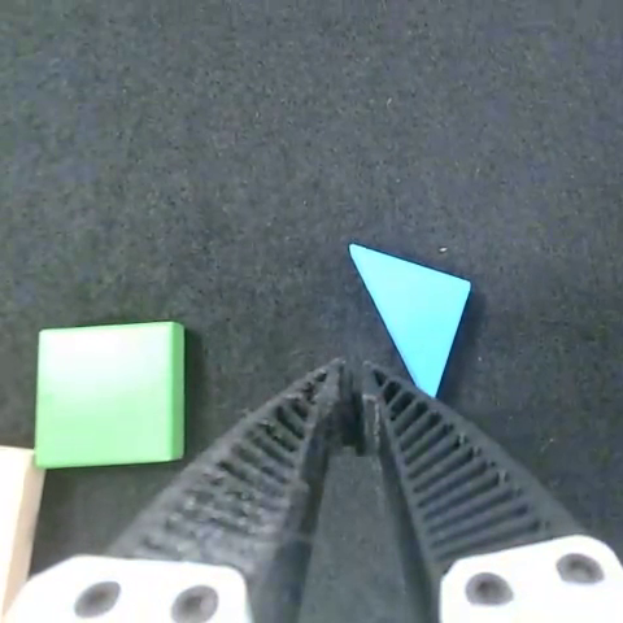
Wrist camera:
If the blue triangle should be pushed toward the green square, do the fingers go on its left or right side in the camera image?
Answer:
Right
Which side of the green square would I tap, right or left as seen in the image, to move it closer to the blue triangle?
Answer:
Left
